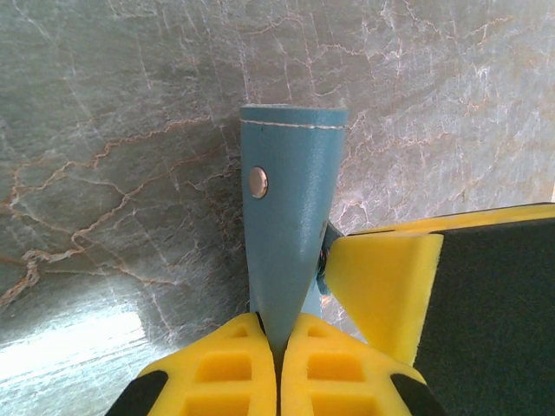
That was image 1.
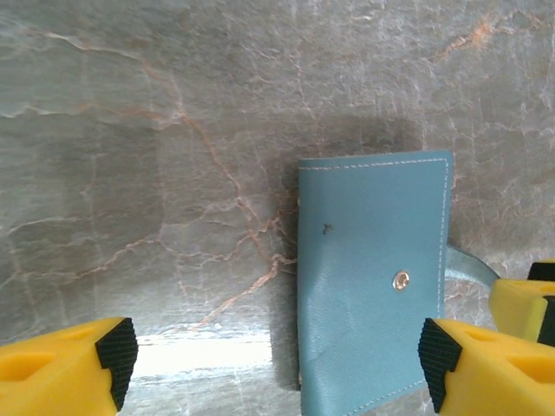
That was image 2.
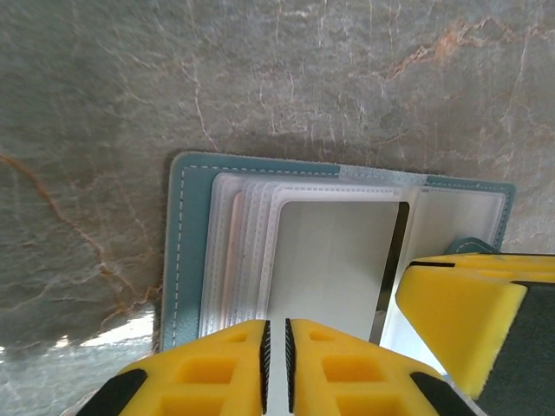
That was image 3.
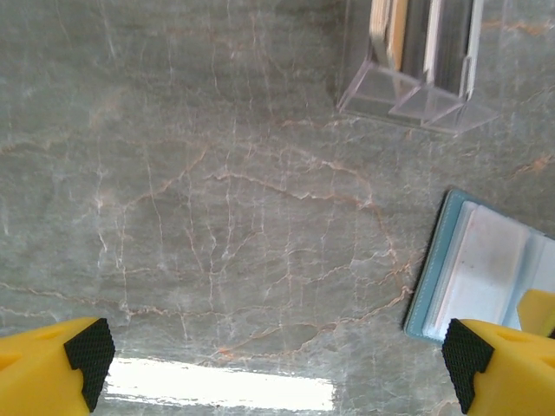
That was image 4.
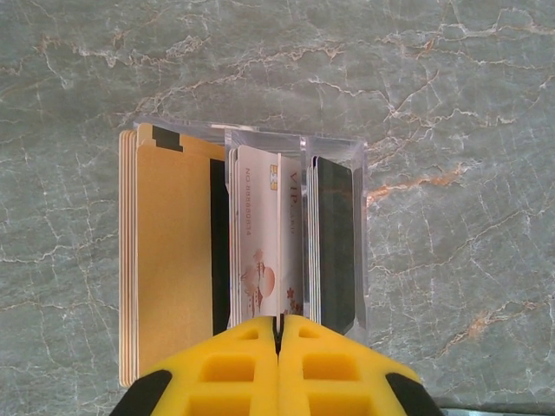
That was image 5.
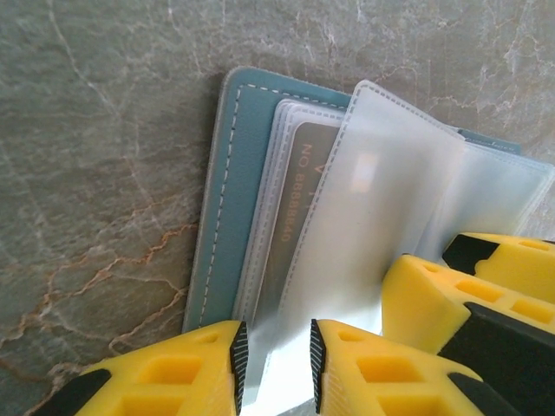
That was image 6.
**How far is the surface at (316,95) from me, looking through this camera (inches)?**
3.4 in

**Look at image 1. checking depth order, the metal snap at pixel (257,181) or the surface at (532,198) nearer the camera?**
The metal snap at pixel (257,181)

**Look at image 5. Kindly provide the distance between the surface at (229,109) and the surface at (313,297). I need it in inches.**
4.4 in

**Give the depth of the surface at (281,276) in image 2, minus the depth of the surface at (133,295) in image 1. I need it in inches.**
1.0 in

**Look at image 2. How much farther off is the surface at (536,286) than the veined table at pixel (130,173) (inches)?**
1.1 in

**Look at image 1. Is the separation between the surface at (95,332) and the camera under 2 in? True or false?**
False

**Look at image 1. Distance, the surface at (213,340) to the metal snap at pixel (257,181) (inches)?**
1.5 in

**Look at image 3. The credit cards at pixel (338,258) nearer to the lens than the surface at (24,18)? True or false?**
False

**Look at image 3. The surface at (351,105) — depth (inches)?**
4.7 in

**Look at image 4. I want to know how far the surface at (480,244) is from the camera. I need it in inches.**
9.2 in

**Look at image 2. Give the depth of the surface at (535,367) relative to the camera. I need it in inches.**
2.8 in

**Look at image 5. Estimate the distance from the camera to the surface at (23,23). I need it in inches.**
6.7 in

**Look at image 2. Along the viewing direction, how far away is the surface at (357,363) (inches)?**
5.4 in

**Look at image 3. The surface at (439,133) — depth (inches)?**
5.8 in

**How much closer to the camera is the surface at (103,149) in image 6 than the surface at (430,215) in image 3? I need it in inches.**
3.5 in

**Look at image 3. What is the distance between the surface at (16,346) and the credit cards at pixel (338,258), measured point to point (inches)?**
3.8 in

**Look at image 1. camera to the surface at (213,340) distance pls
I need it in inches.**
3.0 in

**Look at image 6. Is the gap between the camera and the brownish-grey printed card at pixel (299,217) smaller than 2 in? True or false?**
False

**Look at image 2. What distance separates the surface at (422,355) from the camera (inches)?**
3.6 in

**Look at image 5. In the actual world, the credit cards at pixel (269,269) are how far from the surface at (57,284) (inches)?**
4.3 in

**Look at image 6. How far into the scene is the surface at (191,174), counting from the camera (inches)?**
3.0 in

